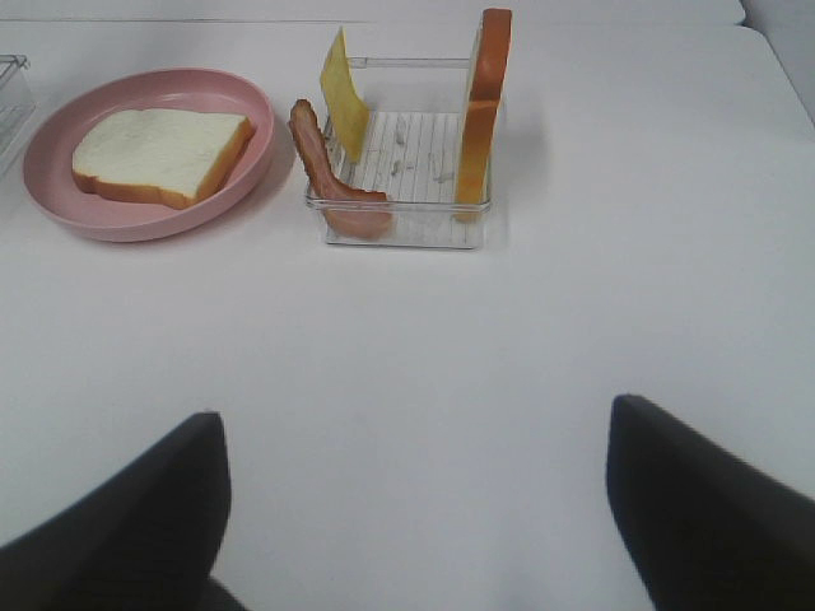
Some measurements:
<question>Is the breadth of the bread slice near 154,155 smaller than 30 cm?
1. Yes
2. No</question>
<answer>1</answer>
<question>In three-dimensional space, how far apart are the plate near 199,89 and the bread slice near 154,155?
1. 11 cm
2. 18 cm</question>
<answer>1</answer>
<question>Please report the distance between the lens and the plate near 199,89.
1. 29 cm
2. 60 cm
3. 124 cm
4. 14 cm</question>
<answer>2</answer>
